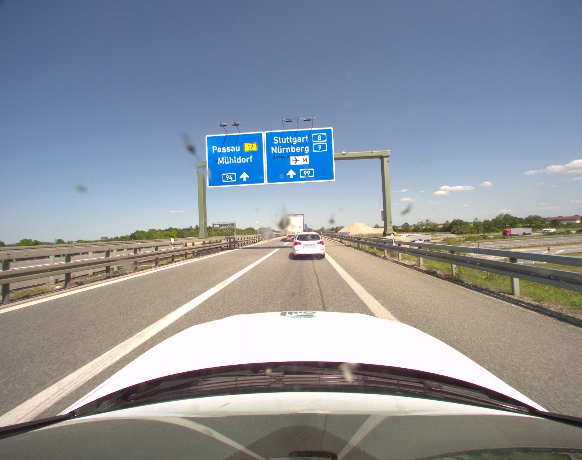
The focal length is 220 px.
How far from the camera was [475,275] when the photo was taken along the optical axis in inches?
258

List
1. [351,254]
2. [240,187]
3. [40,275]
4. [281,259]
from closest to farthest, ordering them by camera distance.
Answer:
[40,275]
[281,259]
[351,254]
[240,187]

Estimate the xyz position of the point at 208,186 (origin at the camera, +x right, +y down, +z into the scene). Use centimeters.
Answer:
(-675, -329, 1704)

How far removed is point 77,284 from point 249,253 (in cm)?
949

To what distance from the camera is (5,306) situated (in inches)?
195

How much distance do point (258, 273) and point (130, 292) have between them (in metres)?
3.65

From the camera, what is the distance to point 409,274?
7201 millimetres

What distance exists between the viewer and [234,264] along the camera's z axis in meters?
10.2

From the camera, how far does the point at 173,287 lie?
604 centimetres

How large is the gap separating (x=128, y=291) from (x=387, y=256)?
1149cm

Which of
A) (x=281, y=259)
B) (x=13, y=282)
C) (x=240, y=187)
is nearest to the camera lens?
(x=13, y=282)

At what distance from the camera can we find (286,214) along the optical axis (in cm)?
3212

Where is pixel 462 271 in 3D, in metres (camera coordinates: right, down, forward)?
(5.35, 1.36, 6.97)

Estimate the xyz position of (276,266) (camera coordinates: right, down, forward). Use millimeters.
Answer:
(-801, 1631, 9489)

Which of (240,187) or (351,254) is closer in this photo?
(351,254)

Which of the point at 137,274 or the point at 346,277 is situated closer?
the point at 346,277

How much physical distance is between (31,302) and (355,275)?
27.3 ft

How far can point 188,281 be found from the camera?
677 cm

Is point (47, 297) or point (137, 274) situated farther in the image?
point (137, 274)

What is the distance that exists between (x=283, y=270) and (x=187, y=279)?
329 centimetres

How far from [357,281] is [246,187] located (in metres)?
12.8

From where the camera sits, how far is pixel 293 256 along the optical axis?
36.9 feet

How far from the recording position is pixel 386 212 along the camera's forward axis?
16645 millimetres
